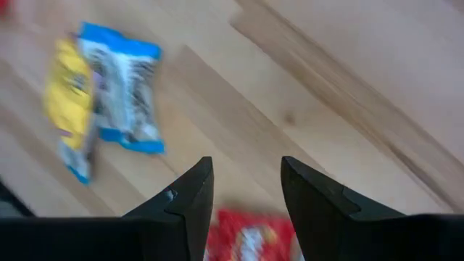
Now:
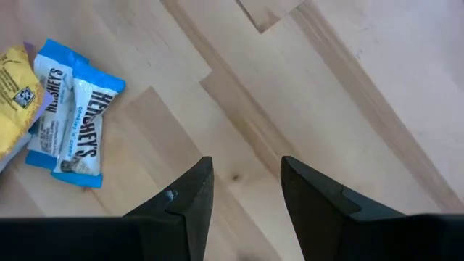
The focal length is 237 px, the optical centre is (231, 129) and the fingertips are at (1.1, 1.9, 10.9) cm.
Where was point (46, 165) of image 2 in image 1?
[116, 139]
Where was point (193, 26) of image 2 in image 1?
out of view
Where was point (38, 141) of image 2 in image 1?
[104, 118]
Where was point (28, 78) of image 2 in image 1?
[78, 64]
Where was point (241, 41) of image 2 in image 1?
out of view
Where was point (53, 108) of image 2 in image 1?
[104, 86]
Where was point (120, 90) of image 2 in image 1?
[156, 54]
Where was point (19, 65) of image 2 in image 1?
[69, 54]
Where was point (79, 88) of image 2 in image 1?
[120, 62]
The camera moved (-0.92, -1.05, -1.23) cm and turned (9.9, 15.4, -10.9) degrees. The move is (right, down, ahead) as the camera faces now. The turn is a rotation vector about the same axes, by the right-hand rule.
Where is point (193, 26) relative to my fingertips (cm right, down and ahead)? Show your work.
Same point in image 1: out of view, so can't triangulate
Depth ≈ 17.4 cm
Right of the camera = (x − centre x) × depth ÷ focal length = (193 − 231) × 17.4 ÷ 237 = -2.8 cm
Down from the camera = (y − centre y) × depth ÷ focal length = (26 − 129) × 17.4 ÷ 237 = -7.6 cm
Offset = (right, down, depth) − fingertips = (-2.8, -7.6, 17.4) − (1.1, 1.9, 10.9) = (-3.9, -9.5, 6.5) cm
Would closing now pinch that exact spot? no
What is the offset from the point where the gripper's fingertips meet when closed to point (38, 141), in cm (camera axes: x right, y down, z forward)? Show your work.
Same point in image 1: (104, 118)
Lens distortion: small
Without the rotation = (104, 118) rotated by (-9.9, -15.4, 10.9) degrees = (8, 125)
Parallax in x = 8 − 38 = -30 px
Pixels from centre = 8 − 231 = -223 px
Depth = (focal length × move right − pixels from centre × move ahead) ÷ parallax = (237 × (-0.92) − (-223) × (-1.23)) ÷ (-30) = (-218.04 − 274.29) ÷ (-30) = -492.33 ÷ (-30) = 16.4 cm
Right of the camera = (x − centre x) × depth ÷ focal length = (38 − 231) × 16.4 ÷ 237 = -13.4 cm
Down from the camera = (y − centre y) × depth ÷ focal length = (141 − 129) × 16.4 ÷ 237 = 0.8 cm
Offset = (right, down, depth) − fingertips = (-13.4, 0.8, 16.4) − (1.1, 1.9, 10.9) = (-14.5, -1.1, 5.5) cm
Would closing now pinch that exact spot? no
